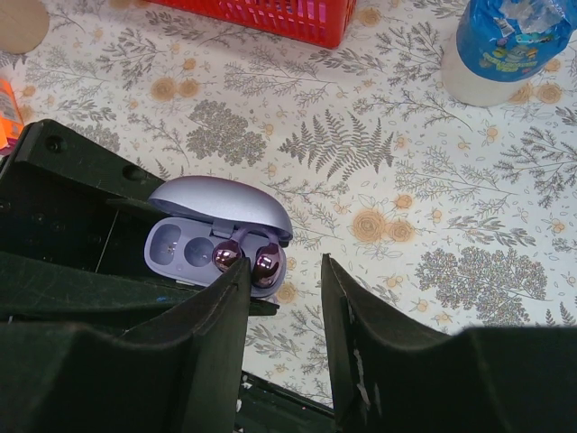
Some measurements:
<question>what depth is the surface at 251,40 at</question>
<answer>I'd say 0.53 m.</answer>
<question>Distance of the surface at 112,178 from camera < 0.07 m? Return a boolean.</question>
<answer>False</answer>
